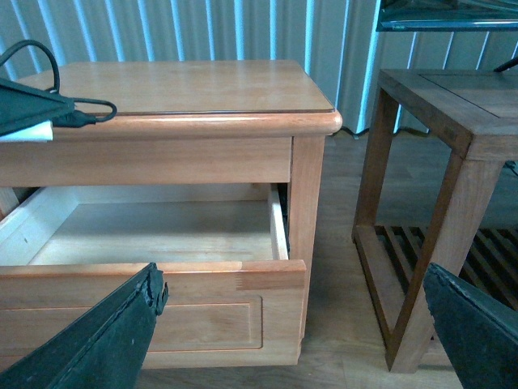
What's the depth to the drawer at pixel x=154, y=231?
About 50.5 cm

Looking at the image, how far left or right of the fingertips is the drawer at pixel x=154, y=231?
Left 17.3 cm

